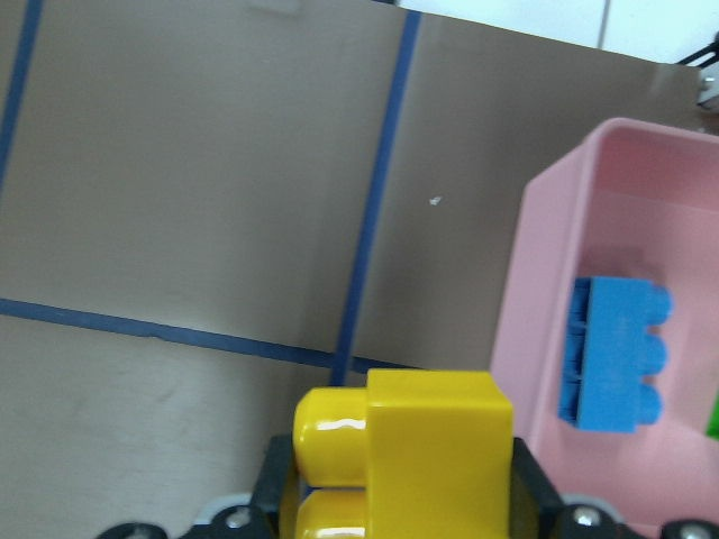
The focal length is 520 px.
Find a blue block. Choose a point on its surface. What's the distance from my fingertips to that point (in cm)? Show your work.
Where the fingertips would meet: at (402, 458), depth ~ 16.0 cm
Blue block: at (610, 350), depth ~ 31.9 cm
Forward = object depth - fingertip depth = 31.9 - 16.0 = 15.9 cm
Right of the fingertips ~ 13.9 cm
Down from the fingertips ~ -0.9 cm
Straight-line distance = sqrt(forward**2 + right**2 + down**2) = sqrt(15.9**2 + 13.9**2 + (-0.9)**2) = 21.1 cm
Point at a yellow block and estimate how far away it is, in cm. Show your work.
Pixel: (422, 438)
Edge pixels: (297, 454), (510, 454)
Size in pixels = 510 - 297 = 213 px
Real size ~ 5.7 cm
Depth = focal length * real size / size in pixels = 520 * 5.7 / 213 = 13.9 cm
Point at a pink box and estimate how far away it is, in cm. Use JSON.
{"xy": [627, 207], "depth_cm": 35.5}
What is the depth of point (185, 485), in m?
0.338
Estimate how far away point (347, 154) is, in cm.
34.5
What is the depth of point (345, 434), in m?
0.140
